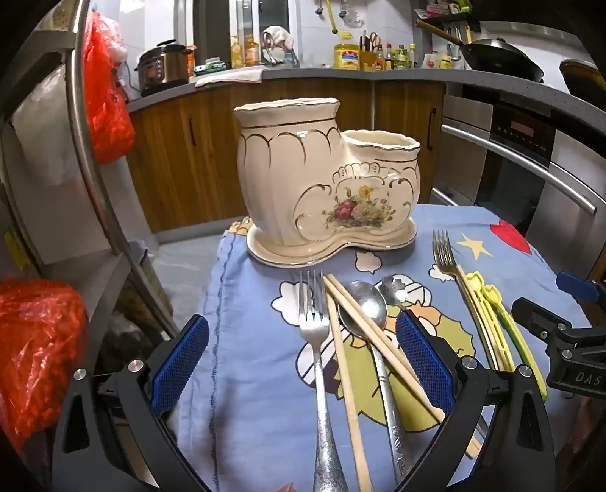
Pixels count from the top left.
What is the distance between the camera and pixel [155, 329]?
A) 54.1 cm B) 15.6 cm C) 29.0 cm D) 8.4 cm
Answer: A)
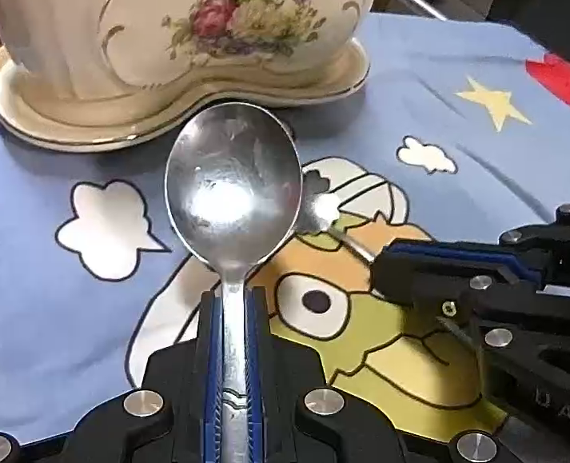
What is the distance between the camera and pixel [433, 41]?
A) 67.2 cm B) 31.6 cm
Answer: B)
